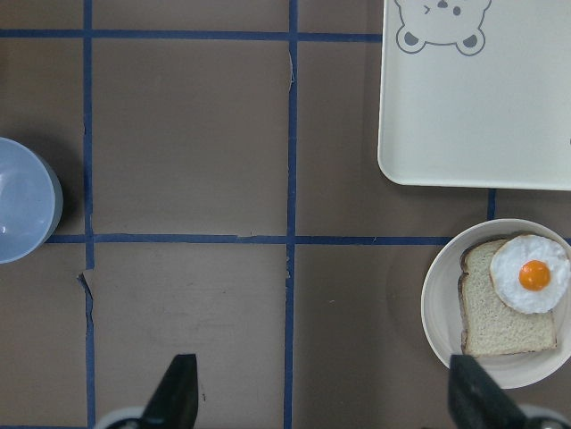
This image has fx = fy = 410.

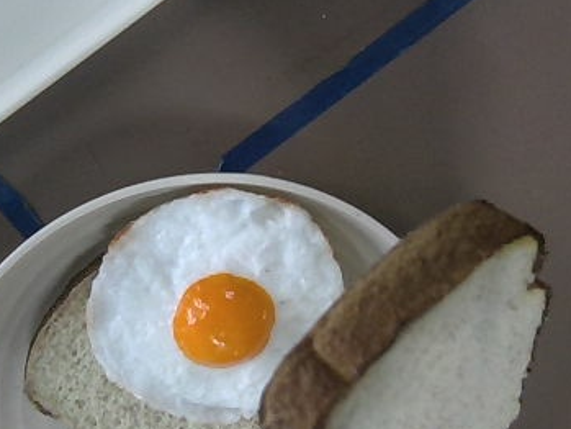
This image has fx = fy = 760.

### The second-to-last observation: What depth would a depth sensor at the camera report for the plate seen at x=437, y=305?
493 millimetres

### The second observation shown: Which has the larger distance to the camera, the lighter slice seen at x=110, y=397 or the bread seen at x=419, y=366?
the lighter slice

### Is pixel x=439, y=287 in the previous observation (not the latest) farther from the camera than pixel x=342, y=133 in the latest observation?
yes

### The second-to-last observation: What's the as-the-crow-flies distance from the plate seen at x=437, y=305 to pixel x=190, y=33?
432 millimetres

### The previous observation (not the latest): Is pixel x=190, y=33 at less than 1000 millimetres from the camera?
yes

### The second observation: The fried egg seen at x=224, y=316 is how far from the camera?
260 millimetres

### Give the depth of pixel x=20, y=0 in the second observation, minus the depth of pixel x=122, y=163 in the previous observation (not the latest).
-241 millimetres

